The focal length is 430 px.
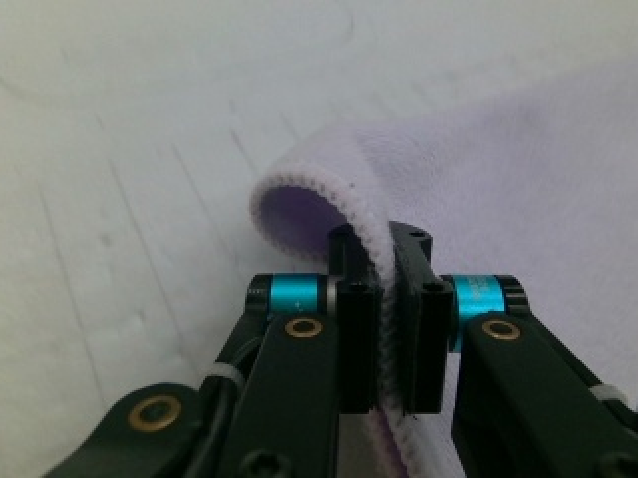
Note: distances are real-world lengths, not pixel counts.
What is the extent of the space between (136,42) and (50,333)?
119 millimetres

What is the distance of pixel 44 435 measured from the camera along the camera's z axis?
92 millimetres

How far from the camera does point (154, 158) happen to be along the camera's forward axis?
13.8 cm

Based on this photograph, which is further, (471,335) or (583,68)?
(583,68)

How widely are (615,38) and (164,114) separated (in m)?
0.236

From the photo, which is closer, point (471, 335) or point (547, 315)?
point (471, 335)

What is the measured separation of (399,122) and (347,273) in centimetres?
9.5

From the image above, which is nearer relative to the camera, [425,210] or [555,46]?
[425,210]

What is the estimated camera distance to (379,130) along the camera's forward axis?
15.5cm

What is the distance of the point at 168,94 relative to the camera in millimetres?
155

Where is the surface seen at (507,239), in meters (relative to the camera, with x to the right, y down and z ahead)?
(0.061, 0.000, 0.139)

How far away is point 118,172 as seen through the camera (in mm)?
133

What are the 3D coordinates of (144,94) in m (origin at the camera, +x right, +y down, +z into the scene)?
(-0.061, -0.051, 0.154)

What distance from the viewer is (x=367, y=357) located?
0.255ft

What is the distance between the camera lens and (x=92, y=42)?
0.545ft

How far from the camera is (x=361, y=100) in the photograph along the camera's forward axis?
0.168 metres

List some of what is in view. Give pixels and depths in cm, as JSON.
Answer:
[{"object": "towel", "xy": [549, 188], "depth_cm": 15.5}]

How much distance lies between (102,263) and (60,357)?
0.084ft
